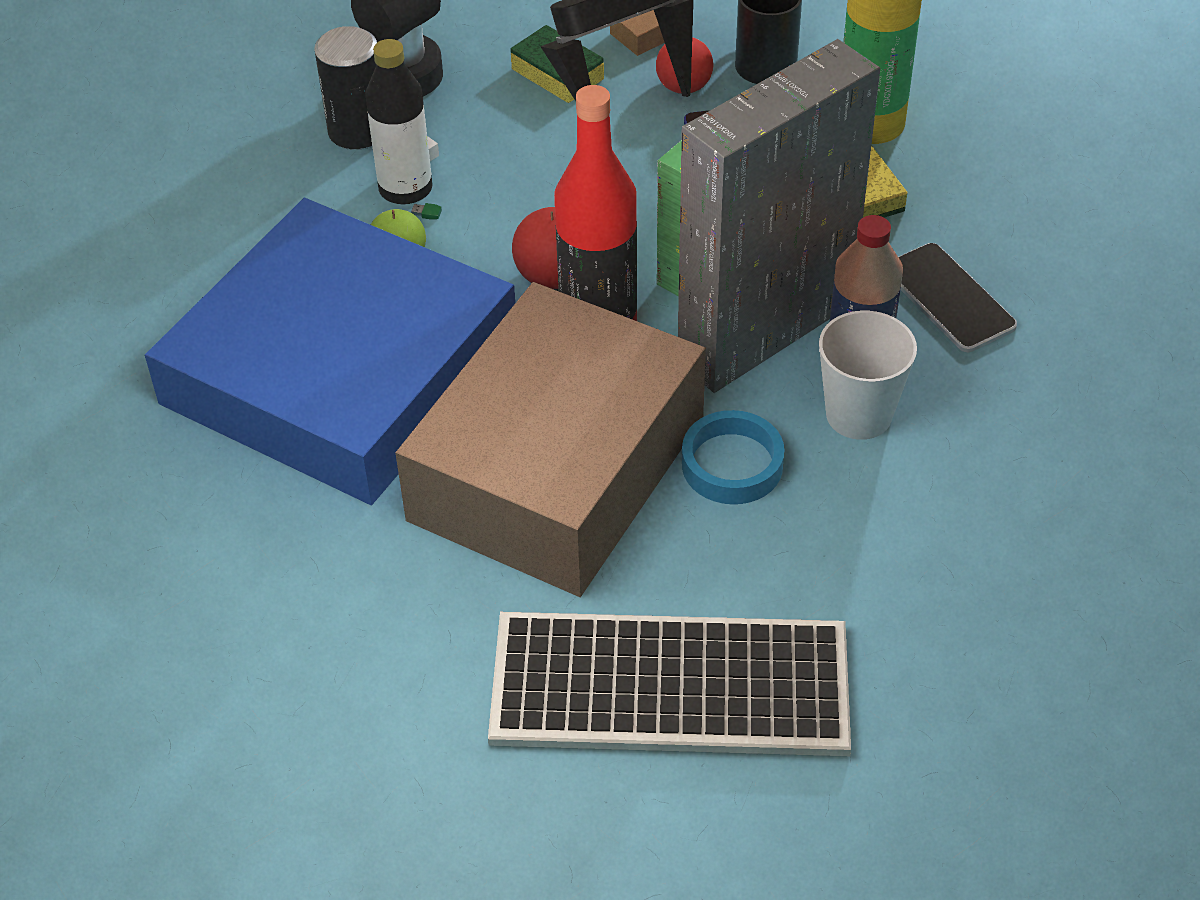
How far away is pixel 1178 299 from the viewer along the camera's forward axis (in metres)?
1.939

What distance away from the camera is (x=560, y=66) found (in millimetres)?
1864

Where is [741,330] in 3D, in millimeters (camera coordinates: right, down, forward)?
(134, -113, 1829)

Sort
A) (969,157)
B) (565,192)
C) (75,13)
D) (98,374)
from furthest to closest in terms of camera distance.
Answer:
(75,13) > (969,157) > (98,374) > (565,192)

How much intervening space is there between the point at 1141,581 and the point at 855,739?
0.312m

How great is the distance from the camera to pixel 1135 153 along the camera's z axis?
208.2cm

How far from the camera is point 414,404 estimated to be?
178.0cm

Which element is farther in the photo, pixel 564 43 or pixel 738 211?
pixel 564 43

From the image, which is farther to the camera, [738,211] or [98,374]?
[98,374]

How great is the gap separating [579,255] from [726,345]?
165 millimetres

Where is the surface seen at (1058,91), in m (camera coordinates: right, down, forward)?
(0.511, -0.399, 2.152)

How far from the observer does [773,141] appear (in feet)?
5.490

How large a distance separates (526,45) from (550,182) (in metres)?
0.200

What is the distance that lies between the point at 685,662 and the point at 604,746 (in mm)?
103

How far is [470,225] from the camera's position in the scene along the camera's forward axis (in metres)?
2.027

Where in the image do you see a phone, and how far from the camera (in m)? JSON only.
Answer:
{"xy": [953, 299], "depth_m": 1.933}

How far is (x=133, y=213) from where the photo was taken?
80.64 inches

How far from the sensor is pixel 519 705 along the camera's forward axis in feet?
5.318
